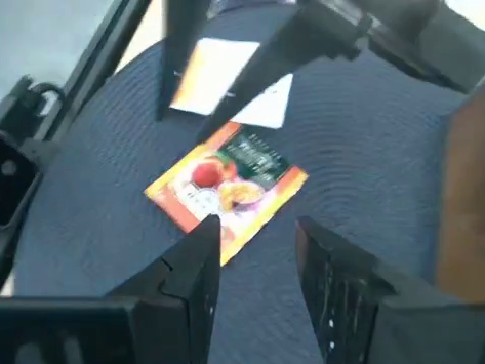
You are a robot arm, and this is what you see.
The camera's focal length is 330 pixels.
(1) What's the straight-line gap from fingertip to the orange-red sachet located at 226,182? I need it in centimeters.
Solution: Around 9.8 cm, I'd say.
